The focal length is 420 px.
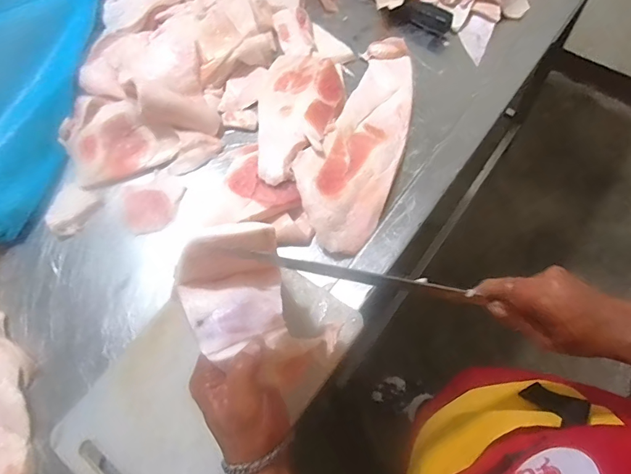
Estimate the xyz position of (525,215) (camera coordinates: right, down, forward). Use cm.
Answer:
(78.8, -7.8, 150.6)

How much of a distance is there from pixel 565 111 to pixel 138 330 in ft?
5.52

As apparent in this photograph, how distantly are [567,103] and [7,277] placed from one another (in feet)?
5.91

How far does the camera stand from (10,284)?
624mm

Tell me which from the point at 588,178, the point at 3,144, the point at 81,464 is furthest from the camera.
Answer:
the point at 588,178

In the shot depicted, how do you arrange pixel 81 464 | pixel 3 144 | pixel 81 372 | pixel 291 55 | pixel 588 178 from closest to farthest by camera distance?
pixel 81 464, pixel 81 372, pixel 3 144, pixel 291 55, pixel 588 178

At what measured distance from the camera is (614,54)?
1515 mm

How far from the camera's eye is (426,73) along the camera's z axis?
71.1 centimetres

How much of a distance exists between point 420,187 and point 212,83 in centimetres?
37.6

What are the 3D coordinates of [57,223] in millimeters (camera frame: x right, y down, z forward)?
(-370, -17, 642)

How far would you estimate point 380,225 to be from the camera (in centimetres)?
60.1

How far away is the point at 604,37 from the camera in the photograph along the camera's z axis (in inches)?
58.77

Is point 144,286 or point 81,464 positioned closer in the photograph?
point 81,464

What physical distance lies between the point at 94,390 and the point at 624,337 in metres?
0.60

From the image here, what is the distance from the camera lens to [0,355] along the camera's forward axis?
562 mm

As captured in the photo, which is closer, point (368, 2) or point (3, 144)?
point (3, 144)

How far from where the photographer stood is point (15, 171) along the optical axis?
0.65m

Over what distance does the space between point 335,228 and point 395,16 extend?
17.79 inches

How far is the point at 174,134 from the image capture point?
2.212ft

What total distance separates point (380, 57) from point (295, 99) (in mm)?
186

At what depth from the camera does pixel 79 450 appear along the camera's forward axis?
1.678ft

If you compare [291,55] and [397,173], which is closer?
[397,173]

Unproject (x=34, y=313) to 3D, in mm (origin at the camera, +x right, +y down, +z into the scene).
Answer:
(-382, 106, 607)
